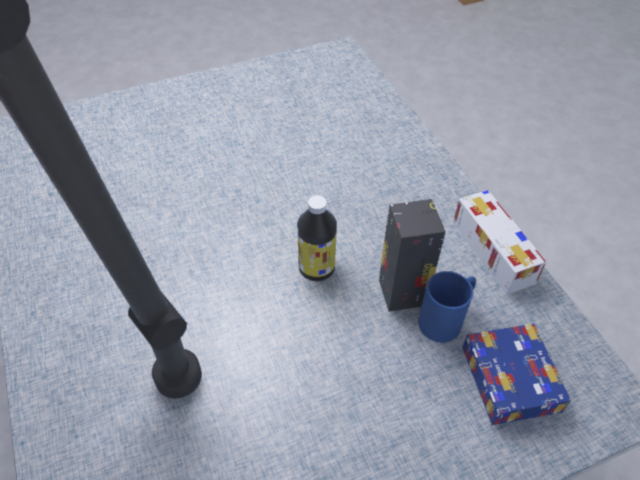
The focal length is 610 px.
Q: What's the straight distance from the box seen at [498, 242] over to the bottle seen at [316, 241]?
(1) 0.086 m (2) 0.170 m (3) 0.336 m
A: (3)
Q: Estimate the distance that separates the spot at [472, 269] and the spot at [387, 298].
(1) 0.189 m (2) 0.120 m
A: (1)
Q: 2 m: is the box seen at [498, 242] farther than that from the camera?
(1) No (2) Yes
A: (1)
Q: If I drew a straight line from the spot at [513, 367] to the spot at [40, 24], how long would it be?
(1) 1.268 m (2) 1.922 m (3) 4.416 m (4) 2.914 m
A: (4)
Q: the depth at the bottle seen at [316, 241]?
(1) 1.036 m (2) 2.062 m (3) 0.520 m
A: (1)
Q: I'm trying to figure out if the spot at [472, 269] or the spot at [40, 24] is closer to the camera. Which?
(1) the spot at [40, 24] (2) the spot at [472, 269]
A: (2)
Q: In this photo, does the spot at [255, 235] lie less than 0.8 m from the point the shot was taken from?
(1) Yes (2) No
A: (2)
